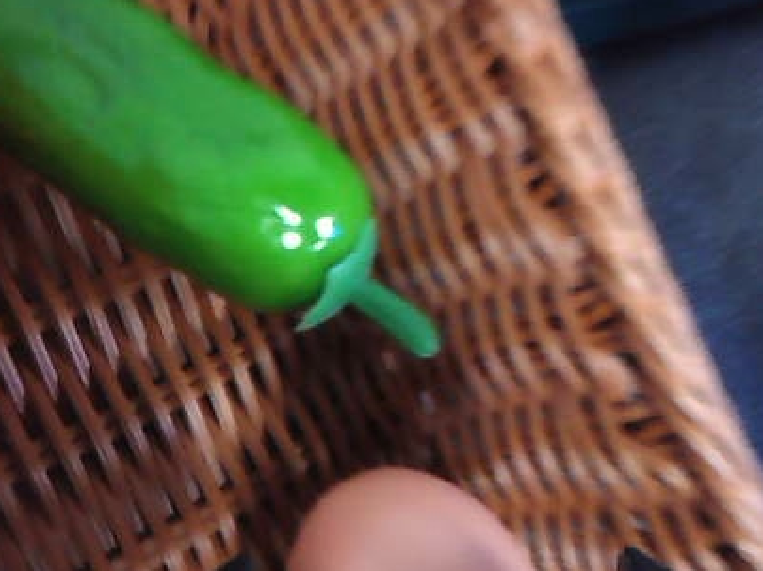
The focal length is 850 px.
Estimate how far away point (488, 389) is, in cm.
15.8
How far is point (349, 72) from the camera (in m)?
0.150
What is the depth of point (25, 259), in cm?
14.4
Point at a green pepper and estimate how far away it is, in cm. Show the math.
Pixel: (210, 172)
Edge pixels: (85, 202), (193, 46)
Span in pixels = √((193 - 85)² + (202 - 46)²) = 190 px
Physical span ≈ 2.9 cm
Distance = focal length · physical span / span in pixels = 850 · 2.9 / 190 = 13.0 cm
